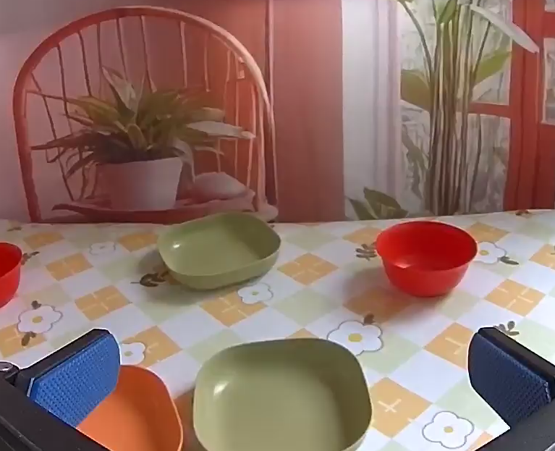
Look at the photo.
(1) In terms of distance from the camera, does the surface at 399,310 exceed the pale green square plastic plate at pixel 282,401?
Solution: yes
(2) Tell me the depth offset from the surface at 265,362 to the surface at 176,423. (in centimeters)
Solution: -8.3 cm
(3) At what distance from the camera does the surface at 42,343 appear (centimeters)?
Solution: 55.7 cm
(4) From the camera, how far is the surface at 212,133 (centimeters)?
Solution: 83.8 cm
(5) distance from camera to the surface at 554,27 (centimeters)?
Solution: 77.2 cm
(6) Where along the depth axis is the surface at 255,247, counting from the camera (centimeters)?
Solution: 70.7 cm
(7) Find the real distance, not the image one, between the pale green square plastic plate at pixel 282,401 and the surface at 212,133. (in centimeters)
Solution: 48.8 cm
